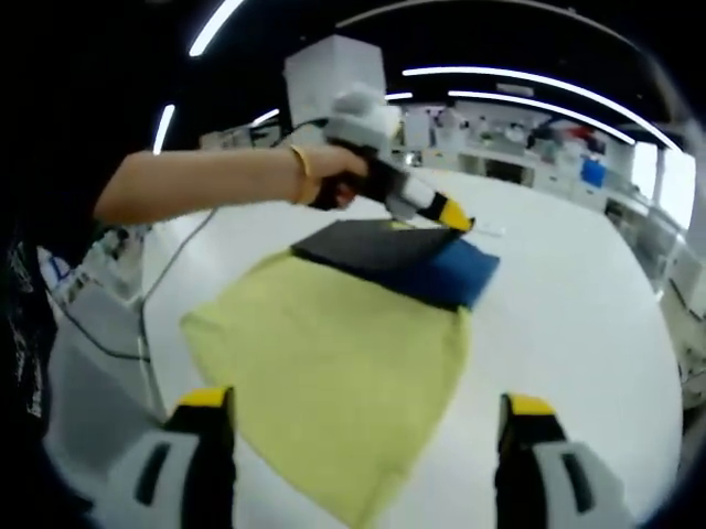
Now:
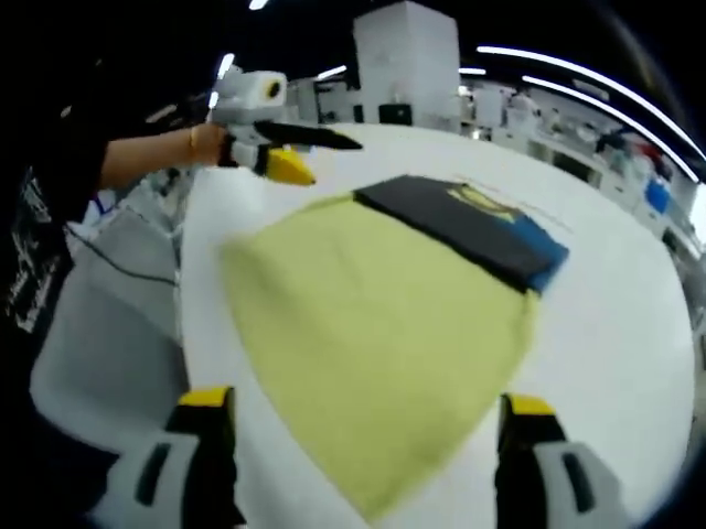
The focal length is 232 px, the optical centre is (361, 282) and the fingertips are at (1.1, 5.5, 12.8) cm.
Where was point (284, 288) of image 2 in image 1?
[243, 346]
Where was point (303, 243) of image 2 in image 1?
[253, 304]
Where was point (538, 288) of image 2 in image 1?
[469, 303]
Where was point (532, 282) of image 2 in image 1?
[462, 299]
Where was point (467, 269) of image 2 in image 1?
[398, 302]
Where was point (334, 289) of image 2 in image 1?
[286, 342]
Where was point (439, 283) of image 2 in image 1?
[374, 320]
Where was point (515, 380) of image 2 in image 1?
[457, 394]
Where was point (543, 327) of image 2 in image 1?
[477, 340]
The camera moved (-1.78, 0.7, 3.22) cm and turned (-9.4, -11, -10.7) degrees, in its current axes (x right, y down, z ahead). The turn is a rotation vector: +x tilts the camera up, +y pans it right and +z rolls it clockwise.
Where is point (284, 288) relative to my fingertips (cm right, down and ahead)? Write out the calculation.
Match in image 1: (243, 346)
Lens distortion: too large to triangulate
Estimated depth ~ 23.6 cm
Right of the camera ~ -8.2 cm
Down from the camera ~ 0.6 cm
From the fingertips = (right, down, depth) - fingertips = (-8.2, 0.6, 23.6) - (1.1, 5.5, 12.8) = (-9.3, -4.9, 10.8) cm
Would closing now pinch that exact spot? no
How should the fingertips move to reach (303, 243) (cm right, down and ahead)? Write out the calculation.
Match in image 1: (253, 304)
Lens distortion: small
Corrected for the turn = (253, 304) rotated by (9.4, 11, 10.7) degrees = (304, 251)
Parallax in y = 251 - 243 = 8 px, too small to triangulate
Estimated depth ~ 29.2 cm
Right of the camera ~ -7.5 cm
Down from the camera ~ -5.2 cm
From the fingertips = (right, down, depth) - fingertips = (-7.5, -5.2, 29.2) - (1.1, 5.5, 12.8) = (-8.6, -10.7, 16.4) cm
Would closing now pinch that exact spot? no
